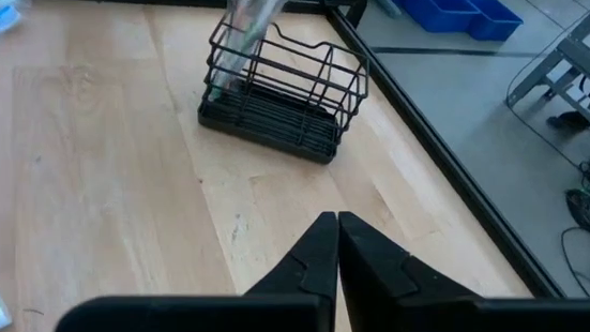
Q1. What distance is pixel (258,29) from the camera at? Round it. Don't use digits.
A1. thirty-two centimetres

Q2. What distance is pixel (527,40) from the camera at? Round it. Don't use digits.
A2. three hundred thirty-seven centimetres

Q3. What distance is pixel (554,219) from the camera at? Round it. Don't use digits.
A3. one hundred eighty centimetres

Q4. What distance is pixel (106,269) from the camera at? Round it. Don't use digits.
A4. twenty-six centimetres

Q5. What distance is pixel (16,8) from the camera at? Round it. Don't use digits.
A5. thirty-eight centimetres

